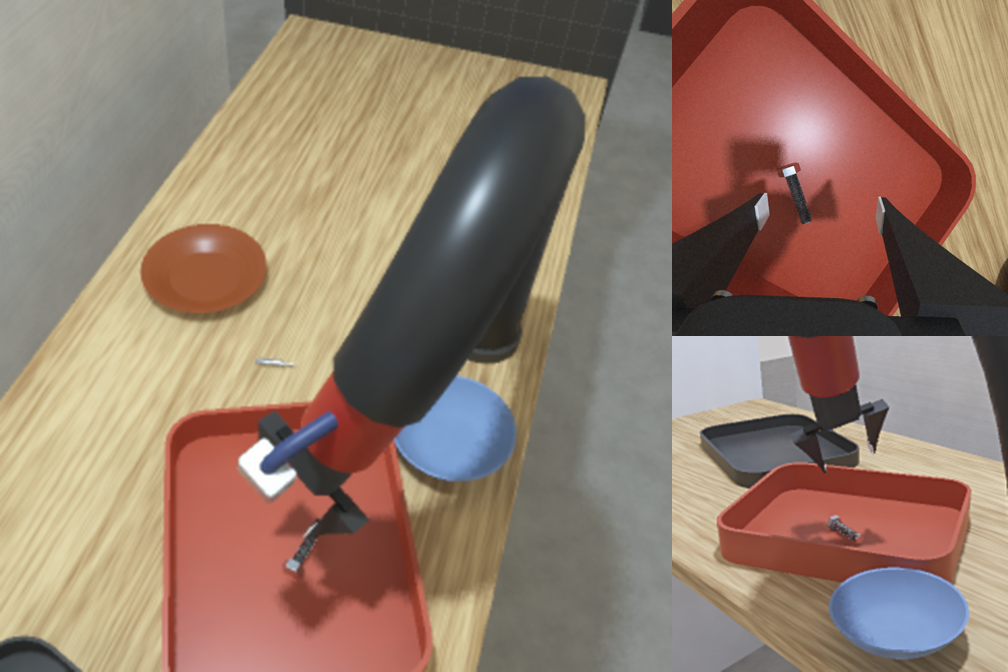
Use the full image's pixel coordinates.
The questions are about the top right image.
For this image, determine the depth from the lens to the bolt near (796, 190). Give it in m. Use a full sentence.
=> The z-distance from the camera to the bolt near (796, 190) is 0.199 m.
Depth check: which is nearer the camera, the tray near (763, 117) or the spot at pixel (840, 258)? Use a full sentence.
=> The tray near (763, 117) and the spot at pixel (840, 258) differ in depth, and the closer of them is the tray near (763, 117).
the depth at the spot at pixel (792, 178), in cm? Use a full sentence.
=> The spot at pixel (792, 178) lies at roughly 19.8 cm from the camera.
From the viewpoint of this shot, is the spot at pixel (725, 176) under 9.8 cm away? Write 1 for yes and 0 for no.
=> 0
